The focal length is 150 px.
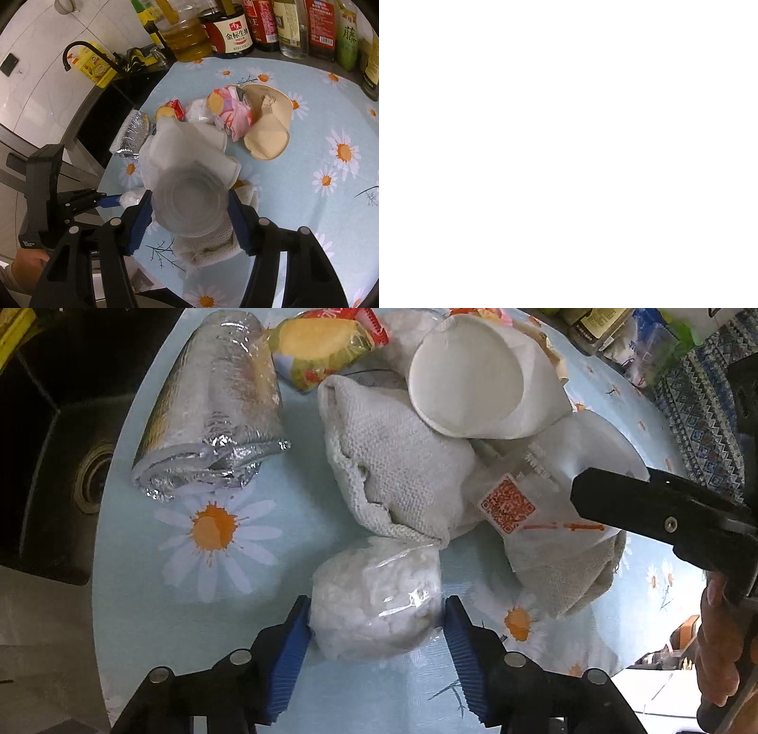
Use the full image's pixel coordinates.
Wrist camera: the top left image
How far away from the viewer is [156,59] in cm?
36.6

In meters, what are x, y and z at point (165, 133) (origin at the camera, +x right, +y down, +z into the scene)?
(-0.023, -0.019, 0.139)

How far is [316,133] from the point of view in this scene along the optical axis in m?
0.142

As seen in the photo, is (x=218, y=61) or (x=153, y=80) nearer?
(x=218, y=61)

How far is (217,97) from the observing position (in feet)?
0.498

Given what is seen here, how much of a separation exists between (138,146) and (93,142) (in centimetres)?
29.3

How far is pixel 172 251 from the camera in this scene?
164 mm

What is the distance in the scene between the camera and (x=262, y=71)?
0.219m

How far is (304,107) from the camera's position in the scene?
0.528 ft

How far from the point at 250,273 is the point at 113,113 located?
0.520 meters

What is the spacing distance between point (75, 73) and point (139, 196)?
691mm

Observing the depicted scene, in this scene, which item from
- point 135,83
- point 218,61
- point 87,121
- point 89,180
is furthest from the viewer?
point 87,121

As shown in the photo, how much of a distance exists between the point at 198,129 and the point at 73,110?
2.292ft

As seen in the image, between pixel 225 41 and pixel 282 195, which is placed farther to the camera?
pixel 225 41

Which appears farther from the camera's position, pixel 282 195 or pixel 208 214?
pixel 282 195

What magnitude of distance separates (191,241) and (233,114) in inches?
4.88

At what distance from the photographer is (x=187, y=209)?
112 millimetres

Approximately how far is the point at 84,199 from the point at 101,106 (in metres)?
0.519

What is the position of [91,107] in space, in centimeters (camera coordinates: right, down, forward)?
(-44.5, -21.4, 55.2)

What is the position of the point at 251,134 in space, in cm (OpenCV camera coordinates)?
(6.0, -1.9, 13.6)

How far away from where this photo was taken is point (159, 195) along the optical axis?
117mm

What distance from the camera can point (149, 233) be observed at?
0.189 m

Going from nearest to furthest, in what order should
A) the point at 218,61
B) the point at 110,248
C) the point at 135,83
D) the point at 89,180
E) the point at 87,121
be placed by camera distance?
the point at 110,248
the point at 218,61
the point at 89,180
the point at 135,83
the point at 87,121
